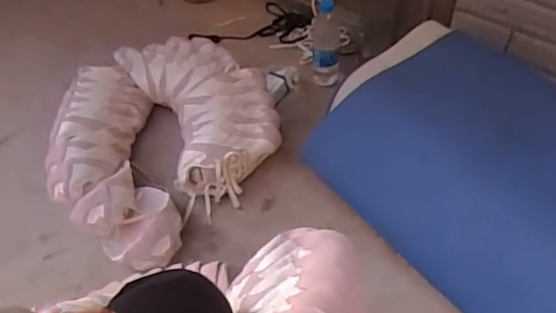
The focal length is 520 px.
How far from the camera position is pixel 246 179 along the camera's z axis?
3.419 ft

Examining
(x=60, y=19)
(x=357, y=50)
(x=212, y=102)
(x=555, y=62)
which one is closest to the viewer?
(x=555, y=62)

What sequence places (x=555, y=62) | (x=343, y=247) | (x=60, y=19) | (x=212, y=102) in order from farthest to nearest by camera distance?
1. (x=60, y=19)
2. (x=212, y=102)
3. (x=555, y=62)
4. (x=343, y=247)

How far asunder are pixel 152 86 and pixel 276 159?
0.322 meters

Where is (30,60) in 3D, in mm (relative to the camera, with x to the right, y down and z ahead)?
(-590, -229, 1235)

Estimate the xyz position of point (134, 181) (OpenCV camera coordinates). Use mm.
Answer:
(-275, 48, 996)

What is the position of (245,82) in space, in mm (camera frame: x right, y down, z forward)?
(-67, -153, 1079)

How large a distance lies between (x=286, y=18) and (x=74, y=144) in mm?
634

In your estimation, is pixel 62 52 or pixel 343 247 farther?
pixel 62 52

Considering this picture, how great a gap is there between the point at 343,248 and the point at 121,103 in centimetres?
72.0

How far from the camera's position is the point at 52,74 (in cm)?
121.4

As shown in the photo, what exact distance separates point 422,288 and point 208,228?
0.411 meters

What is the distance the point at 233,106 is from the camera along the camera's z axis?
103.7 centimetres

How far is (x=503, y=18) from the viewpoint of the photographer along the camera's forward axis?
98.5cm

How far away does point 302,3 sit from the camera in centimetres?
133.2

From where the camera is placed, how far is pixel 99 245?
96.7 centimetres

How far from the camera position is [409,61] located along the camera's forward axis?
91.7cm

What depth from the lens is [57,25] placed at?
1185 mm

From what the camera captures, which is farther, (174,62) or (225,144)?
(174,62)

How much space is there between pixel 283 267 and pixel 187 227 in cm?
49.7

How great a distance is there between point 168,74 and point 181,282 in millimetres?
705

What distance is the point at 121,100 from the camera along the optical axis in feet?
3.654
